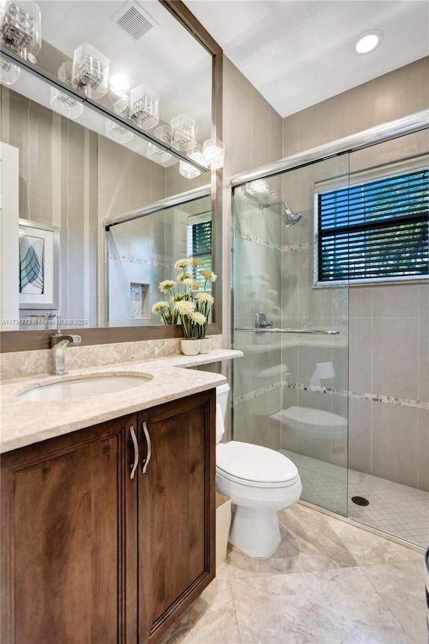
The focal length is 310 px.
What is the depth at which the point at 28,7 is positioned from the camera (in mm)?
1146

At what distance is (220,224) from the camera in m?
2.00

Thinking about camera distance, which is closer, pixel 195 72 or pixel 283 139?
pixel 195 72

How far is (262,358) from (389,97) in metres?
2.03

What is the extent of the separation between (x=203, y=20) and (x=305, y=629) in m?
2.99

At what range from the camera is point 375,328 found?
2.24 metres

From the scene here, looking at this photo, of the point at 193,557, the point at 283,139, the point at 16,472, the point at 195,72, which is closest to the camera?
the point at 16,472

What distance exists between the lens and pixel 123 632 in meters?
0.85

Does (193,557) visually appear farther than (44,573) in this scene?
Yes

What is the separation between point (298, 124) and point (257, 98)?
458 millimetres

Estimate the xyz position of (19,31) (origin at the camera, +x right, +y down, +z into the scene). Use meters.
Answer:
(-0.70, -1.05, 1.12)

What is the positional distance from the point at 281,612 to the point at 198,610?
1.06 ft

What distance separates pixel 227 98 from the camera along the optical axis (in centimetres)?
206

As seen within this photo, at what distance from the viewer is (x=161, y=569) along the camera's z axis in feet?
3.16

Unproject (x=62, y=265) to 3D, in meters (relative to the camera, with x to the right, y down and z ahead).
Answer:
(-0.61, -0.23, 1.24)

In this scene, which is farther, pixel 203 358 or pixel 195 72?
pixel 195 72

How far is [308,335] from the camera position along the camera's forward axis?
213 centimetres

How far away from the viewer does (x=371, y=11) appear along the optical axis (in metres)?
1.75

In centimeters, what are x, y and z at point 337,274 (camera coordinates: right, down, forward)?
(78, -30, 198)

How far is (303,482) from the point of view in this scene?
202 cm

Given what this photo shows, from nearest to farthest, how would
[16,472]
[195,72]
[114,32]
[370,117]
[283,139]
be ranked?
[16,472] < [114,32] < [195,72] < [370,117] < [283,139]

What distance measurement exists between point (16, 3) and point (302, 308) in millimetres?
1980

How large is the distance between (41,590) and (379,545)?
1.59 m
